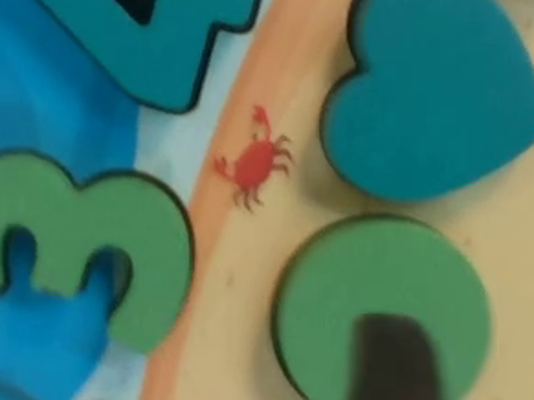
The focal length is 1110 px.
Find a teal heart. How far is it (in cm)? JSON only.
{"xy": [443, 105], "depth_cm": 17.1}
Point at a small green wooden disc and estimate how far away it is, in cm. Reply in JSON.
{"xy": [369, 263], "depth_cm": 17.2}
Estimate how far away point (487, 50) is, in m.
0.171
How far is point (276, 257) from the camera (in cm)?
17.8
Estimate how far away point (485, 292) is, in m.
0.175
